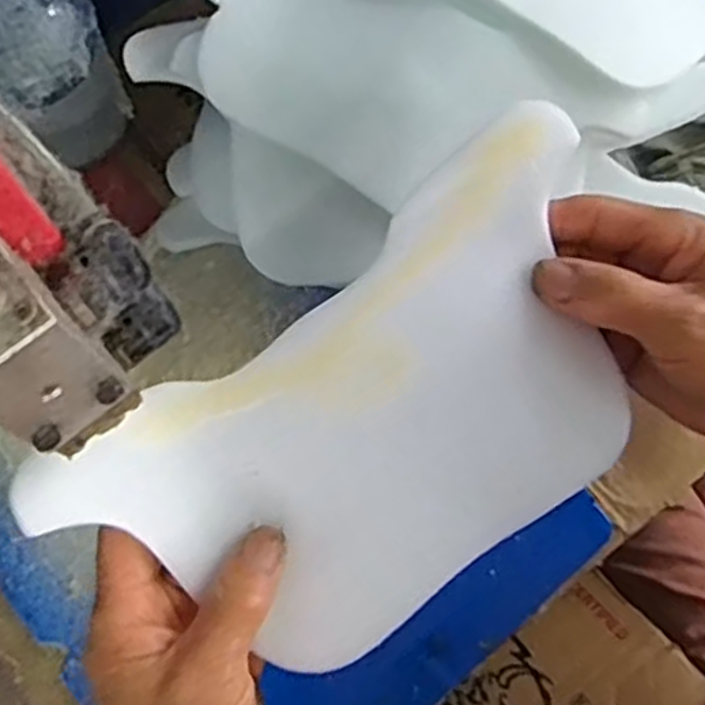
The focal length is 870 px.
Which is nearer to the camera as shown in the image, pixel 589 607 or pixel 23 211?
pixel 23 211

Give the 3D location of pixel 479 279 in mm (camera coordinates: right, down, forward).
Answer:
(50, -29, 347)

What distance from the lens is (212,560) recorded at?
0.332 meters

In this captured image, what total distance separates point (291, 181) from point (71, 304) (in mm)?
248

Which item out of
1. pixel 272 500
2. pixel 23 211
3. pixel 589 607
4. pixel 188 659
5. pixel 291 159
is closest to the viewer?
pixel 23 211

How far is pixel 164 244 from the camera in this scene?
56.9 centimetres

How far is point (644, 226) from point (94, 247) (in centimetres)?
21.4

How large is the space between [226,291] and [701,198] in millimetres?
312

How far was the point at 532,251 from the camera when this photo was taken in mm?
352

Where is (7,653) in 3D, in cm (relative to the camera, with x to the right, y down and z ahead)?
(-20.2, 17.6, 50.0)

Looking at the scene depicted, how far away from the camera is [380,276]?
1.126ft

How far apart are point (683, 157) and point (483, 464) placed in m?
0.611

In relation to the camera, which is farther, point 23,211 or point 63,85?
point 63,85

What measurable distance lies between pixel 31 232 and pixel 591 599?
471 mm

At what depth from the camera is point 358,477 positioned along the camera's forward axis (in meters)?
0.343

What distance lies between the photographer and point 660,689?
548 millimetres

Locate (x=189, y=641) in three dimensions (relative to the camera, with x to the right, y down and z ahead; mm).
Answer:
(-59, 105, 310)

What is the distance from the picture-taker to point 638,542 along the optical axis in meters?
0.587

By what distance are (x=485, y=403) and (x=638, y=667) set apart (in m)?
0.313

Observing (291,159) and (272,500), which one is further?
(291,159)

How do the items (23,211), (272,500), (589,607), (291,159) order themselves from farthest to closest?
1. (589,607)
2. (291,159)
3. (272,500)
4. (23,211)

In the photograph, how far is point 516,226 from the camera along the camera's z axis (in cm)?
35.0

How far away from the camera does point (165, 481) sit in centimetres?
33.1
